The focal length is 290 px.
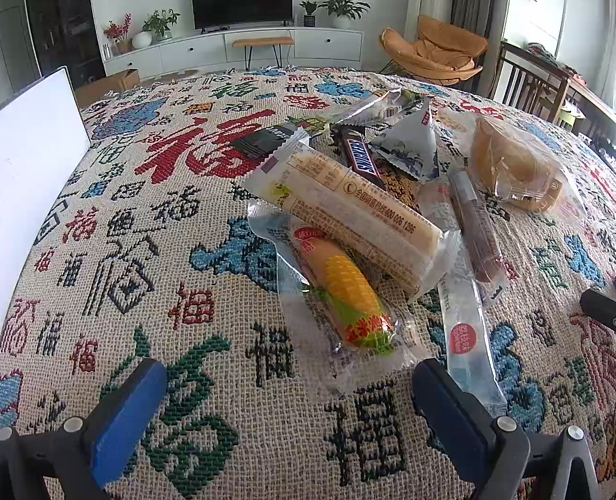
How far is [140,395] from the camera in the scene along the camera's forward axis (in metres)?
0.074

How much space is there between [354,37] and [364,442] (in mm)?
2728

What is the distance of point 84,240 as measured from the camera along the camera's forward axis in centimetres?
14.5

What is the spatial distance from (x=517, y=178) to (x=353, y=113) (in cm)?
14.1

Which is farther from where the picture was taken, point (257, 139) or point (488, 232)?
point (257, 139)

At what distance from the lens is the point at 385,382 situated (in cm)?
10.3

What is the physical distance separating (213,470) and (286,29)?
2675 millimetres

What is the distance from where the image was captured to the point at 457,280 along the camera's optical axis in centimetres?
12.9

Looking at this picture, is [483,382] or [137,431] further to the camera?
[483,382]

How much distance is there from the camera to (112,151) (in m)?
0.220

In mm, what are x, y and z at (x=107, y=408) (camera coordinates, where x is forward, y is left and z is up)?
(61, 58, -45)

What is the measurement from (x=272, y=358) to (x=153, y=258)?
83 mm

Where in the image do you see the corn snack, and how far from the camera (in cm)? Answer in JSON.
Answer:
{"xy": [347, 295], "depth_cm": 10.8}

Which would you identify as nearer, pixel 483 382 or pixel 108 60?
pixel 483 382

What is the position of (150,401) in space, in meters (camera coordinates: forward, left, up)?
(0.081, 0.055, -0.052)

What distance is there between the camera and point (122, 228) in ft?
0.498

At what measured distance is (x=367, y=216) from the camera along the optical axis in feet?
0.421

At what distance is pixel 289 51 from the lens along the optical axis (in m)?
2.055
